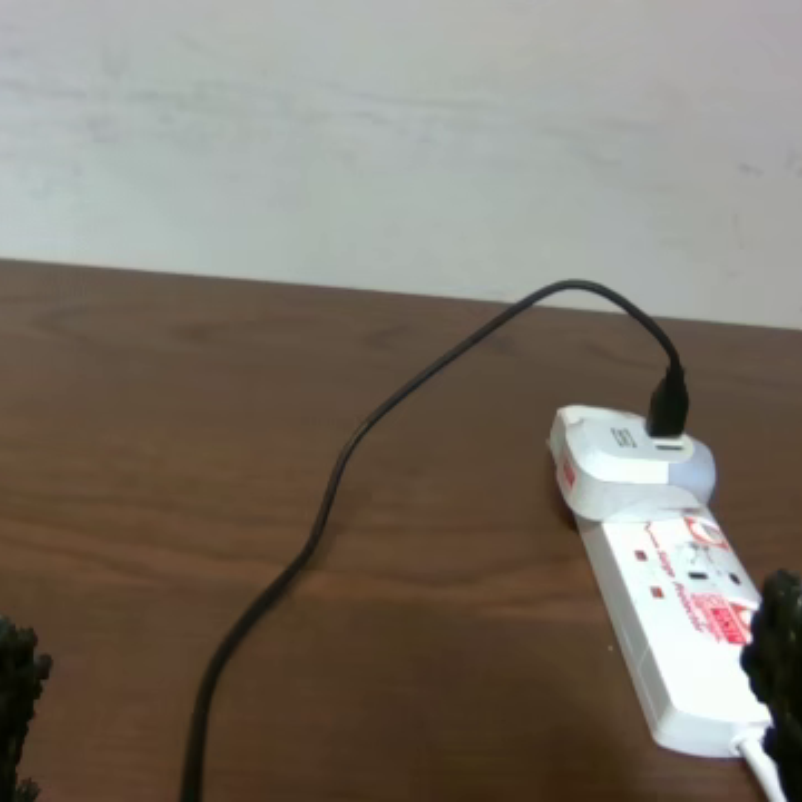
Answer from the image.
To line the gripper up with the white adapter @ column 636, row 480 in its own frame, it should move 12.3 cm to the right and 10.2 cm down.
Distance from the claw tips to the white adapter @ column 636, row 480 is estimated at 26.9 cm.
